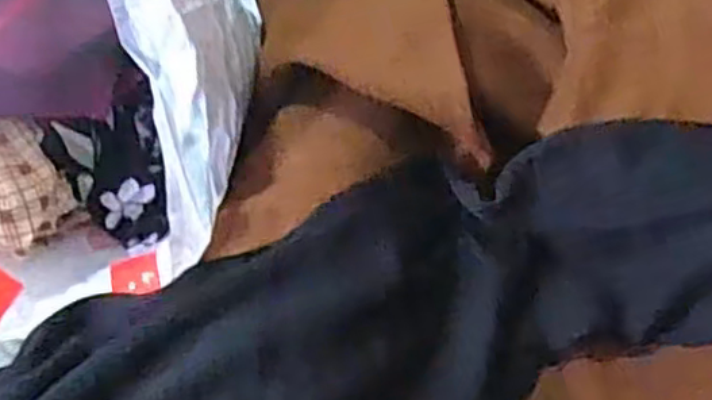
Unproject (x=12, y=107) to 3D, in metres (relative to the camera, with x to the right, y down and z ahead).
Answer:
(-0.212, -0.058, 0.533)

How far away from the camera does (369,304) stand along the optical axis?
50.8cm

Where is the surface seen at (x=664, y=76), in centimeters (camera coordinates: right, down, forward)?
(20.2, -8.2, 57.5)

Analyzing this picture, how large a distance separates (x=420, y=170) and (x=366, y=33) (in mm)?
94

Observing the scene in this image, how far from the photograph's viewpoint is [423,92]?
1.762 ft

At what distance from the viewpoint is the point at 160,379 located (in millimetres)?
471

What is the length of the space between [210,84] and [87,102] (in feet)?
0.262

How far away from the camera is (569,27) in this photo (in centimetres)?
58.2

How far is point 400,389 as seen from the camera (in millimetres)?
484

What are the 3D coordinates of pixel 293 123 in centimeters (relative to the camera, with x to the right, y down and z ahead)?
(-4.1, -5.1, 57.2)

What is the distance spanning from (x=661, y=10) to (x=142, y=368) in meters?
0.404

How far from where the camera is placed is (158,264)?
0.537m

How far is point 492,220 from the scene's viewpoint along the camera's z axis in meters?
0.563

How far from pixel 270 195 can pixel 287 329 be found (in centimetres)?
9.9

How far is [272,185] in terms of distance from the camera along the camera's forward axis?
1.822 ft

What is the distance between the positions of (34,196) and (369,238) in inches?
8.04

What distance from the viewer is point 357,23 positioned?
0.556 meters

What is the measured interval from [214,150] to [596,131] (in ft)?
0.799
